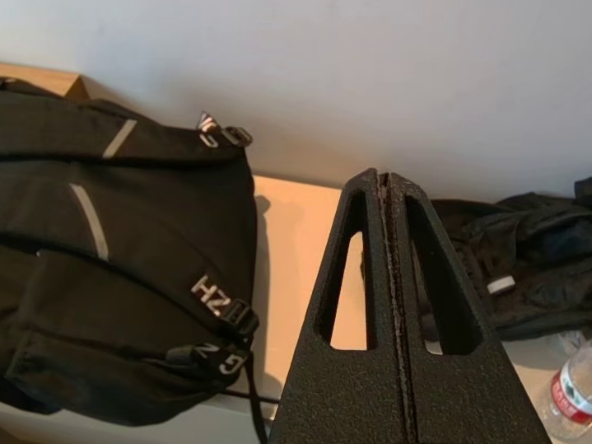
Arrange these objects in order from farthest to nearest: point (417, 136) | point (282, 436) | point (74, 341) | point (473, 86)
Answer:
1. point (417, 136)
2. point (473, 86)
3. point (74, 341)
4. point (282, 436)

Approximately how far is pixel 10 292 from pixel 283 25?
0.420m

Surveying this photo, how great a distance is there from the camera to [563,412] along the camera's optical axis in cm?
58.1

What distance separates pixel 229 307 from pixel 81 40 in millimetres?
467

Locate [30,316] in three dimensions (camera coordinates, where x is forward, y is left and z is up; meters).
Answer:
(0.517, 0.244, -0.087)

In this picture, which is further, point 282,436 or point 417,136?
point 417,136

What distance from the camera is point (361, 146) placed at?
785 mm

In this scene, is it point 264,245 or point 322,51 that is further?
point 264,245

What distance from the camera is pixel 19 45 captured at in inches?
32.10

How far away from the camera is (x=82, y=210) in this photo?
1.786 feet

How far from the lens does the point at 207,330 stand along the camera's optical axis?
0.559 m

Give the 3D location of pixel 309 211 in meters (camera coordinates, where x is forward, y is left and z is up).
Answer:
(0.845, -0.024, 0.018)

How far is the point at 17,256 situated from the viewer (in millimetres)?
534

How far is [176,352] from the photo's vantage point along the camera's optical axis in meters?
0.524

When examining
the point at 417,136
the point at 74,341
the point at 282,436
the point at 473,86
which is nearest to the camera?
the point at 282,436

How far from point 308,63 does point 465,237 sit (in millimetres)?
314

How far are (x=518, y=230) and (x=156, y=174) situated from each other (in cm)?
46.2

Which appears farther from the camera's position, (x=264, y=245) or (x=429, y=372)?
(x=264, y=245)

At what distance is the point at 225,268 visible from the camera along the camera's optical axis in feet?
1.953

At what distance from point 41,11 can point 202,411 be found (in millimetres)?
578

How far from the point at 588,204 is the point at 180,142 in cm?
53.0

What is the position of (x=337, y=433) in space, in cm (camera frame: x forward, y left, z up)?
(7.0, -0.6, -2.7)

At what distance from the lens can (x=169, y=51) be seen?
0.745 meters
